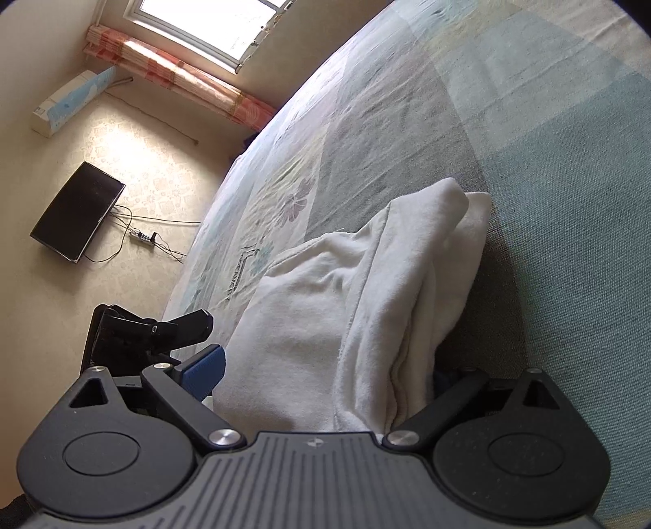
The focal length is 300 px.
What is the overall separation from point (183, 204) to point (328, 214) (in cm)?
223.6

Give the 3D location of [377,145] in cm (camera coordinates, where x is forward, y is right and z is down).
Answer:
(34.8, 7.8, -16.7)

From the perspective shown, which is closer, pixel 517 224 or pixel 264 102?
pixel 517 224

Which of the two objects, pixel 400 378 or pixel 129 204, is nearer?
pixel 400 378

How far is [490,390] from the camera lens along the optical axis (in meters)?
0.076

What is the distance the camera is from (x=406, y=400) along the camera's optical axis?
10.3 centimetres

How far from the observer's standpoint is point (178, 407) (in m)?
0.066

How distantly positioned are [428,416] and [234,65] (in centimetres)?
297.2

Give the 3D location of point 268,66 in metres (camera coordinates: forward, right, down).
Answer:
(2.100, -0.392, -1.812)

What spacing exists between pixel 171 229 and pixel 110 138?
1.059 meters

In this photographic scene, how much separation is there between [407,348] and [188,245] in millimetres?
2322

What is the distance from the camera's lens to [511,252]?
5.91 inches

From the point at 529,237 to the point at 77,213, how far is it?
229.1 centimetres

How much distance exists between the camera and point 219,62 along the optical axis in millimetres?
2110

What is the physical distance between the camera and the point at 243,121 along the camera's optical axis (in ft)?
7.956

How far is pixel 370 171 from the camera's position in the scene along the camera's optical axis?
0.332 metres

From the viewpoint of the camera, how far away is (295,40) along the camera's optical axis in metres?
1.869

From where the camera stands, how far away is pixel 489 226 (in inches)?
6.71

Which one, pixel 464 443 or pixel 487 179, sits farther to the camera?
pixel 487 179

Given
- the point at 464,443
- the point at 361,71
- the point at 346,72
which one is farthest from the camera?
the point at 346,72

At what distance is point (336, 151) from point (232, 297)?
313mm

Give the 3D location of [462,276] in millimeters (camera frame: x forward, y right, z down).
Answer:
(116, 61, -2)

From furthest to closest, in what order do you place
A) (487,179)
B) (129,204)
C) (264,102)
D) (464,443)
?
(264,102) → (129,204) → (487,179) → (464,443)
